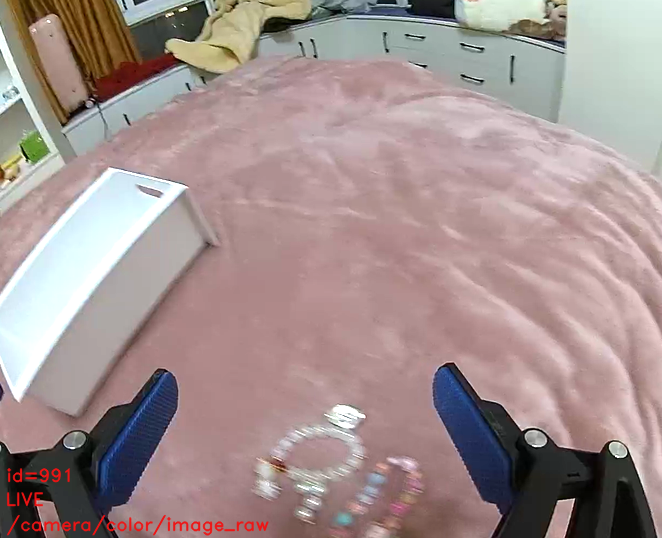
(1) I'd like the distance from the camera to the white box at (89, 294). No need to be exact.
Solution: 254 mm
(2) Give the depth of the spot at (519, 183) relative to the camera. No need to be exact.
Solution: 397 mm
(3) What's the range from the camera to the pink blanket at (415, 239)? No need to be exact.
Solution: 363 mm
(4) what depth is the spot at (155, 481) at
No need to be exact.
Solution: 227 mm
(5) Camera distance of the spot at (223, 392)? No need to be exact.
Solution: 278 mm
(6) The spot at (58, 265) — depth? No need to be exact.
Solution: 345 mm
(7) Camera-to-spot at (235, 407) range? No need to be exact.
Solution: 269 mm
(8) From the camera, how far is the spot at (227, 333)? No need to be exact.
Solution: 318 mm
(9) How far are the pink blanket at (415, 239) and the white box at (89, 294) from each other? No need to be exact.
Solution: 344 mm
